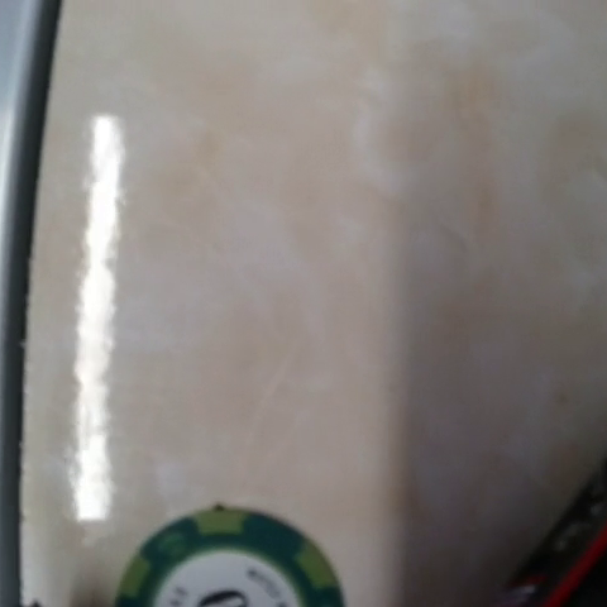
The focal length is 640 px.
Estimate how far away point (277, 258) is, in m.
0.114
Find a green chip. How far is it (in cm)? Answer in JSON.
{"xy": [221, 557], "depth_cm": 10.8}
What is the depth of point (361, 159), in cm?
11.7
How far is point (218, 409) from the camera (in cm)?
11.1
